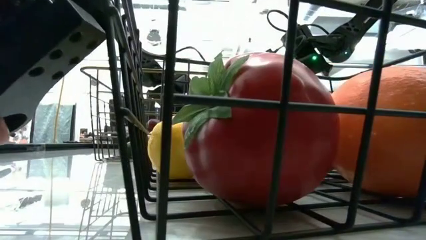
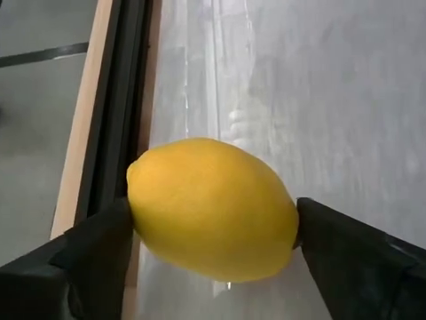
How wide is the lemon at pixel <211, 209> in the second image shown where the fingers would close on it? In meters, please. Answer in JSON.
{"result_m": 0.063}

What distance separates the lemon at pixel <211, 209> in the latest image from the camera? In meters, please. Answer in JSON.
{"result_m": 0.091}

